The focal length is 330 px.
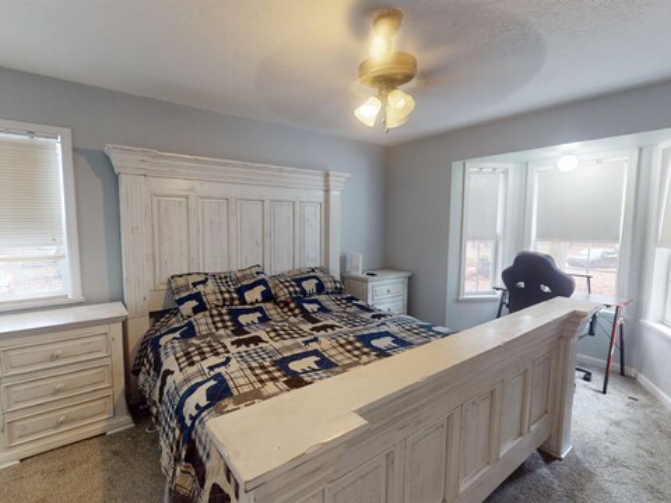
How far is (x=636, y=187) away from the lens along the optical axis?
3.13 metres

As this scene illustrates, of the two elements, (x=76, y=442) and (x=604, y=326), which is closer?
(x=76, y=442)

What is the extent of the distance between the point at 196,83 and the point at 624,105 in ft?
9.98

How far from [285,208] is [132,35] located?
176 centimetres

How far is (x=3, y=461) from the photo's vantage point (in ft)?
5.53

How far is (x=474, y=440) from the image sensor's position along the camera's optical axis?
1.44 metres

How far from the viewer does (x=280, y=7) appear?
4.72 feet

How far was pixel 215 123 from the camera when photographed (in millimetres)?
2742

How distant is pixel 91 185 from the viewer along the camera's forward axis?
87.2 inches

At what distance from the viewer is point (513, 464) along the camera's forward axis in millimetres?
1699

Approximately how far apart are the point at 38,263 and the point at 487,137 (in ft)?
12.6

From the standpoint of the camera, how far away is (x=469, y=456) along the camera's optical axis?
1414 millimetres

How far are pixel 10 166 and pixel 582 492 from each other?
381 cm

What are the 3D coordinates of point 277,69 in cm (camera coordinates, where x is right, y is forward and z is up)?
(-37, 200, 113)

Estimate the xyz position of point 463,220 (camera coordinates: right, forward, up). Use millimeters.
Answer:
(1365, 3661, 342)

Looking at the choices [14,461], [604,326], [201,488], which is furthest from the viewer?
[604,326]

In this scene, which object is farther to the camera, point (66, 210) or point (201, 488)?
point (66, 210)

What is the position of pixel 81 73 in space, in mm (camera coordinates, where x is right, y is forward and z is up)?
(-1652, 2001, 1157)

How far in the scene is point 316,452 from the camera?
0.66m

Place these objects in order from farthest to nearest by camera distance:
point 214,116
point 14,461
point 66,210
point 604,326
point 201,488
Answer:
point 604,326 → point 214,116 → point 66,210 → point 14,461 → point 201,488

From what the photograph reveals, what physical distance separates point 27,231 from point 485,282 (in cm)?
424

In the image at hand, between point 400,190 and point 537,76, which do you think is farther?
point 400,190

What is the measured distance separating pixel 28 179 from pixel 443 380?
107 inches
